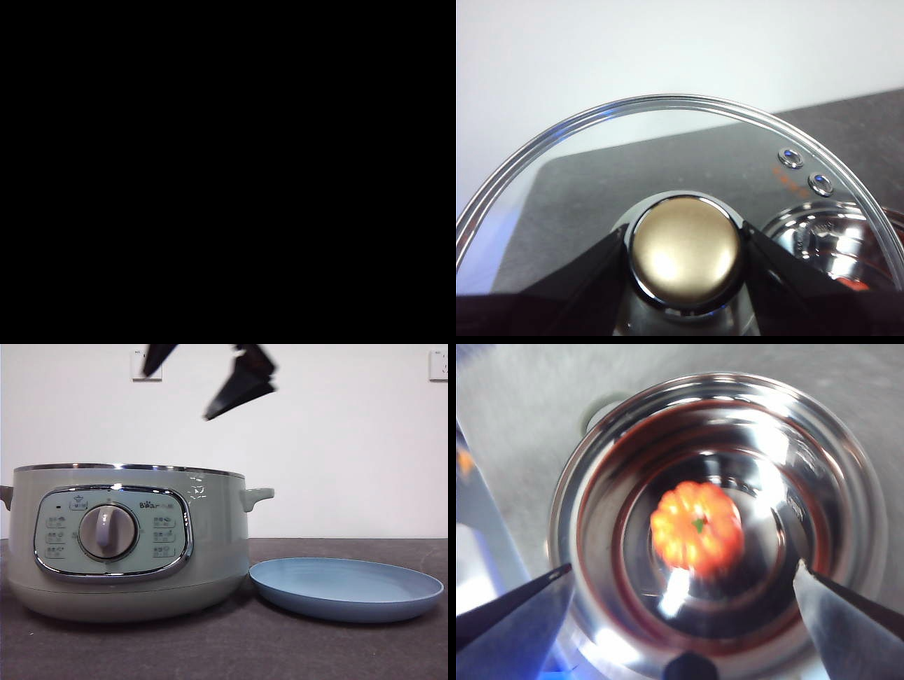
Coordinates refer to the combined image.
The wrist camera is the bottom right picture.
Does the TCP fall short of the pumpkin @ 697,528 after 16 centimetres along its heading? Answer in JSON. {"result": false}
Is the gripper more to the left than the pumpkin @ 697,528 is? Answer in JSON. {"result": true}
